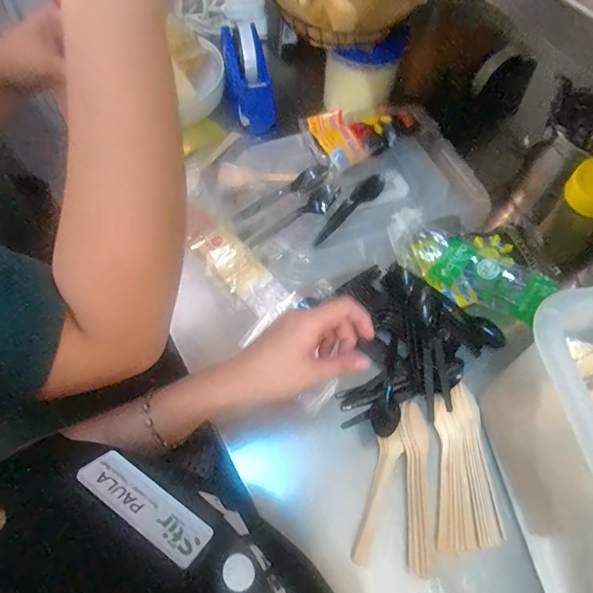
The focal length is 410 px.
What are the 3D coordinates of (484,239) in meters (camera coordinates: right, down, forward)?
(0.242, -0.074, 0.531)

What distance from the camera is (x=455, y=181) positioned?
59.9 centimetres

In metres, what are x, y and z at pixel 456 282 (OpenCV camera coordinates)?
(0.198, -0.017, 0.511)

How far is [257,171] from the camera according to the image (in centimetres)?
58.0

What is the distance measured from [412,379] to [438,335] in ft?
0.19

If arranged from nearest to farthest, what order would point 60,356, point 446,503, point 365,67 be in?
point 60,356, point 446,503, point 365,67

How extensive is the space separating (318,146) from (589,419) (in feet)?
1.54

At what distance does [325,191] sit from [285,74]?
35.4 cm

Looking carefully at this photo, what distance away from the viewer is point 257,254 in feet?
1.72

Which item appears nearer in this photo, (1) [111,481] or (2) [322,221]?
(1) [111,481]

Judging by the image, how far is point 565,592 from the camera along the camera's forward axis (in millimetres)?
357

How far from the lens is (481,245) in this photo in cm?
52.8

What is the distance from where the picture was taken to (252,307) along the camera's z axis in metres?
0.50

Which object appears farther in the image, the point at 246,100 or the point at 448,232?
the point at 246,100

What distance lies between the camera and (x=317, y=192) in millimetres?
544

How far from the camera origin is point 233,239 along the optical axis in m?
0.53

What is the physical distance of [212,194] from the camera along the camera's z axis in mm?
577

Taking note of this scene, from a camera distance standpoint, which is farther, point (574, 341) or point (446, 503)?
point (446, 503)

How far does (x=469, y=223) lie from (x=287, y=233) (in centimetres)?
26.0

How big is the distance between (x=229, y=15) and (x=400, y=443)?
0.78m

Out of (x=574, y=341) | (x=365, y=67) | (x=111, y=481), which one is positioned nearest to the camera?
(x=111, y=481)

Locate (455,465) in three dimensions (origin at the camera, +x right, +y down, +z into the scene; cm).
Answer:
(16.3, 17.3, 42.1)

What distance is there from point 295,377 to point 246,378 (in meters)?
0.04
